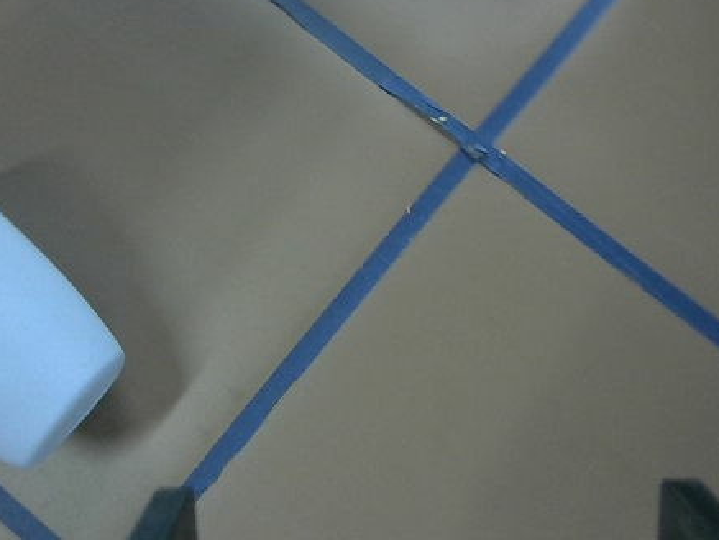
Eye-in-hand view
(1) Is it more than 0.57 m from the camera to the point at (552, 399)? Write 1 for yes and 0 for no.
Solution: 0
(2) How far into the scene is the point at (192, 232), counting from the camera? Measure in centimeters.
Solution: About 32.6 cm.
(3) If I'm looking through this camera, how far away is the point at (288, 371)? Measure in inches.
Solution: About 12.5 in.
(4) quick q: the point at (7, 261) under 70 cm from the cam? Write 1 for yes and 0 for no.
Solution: 1
